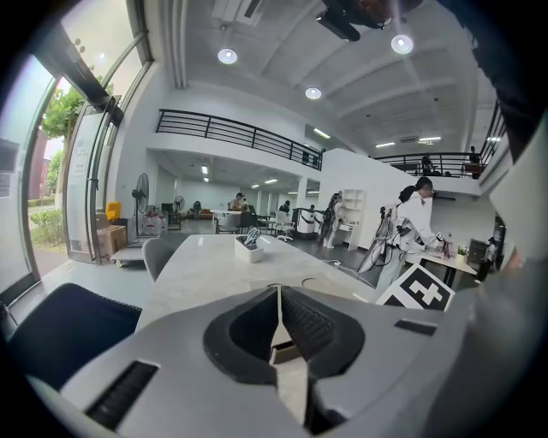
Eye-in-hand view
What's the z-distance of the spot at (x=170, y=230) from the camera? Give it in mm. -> 3632
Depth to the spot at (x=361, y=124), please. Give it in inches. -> 180.9
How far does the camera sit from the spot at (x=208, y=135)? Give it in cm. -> 310.3
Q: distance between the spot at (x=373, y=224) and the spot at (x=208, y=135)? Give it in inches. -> 214.0
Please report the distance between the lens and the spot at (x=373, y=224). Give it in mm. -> 3172
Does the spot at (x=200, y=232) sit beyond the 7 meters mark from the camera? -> No.
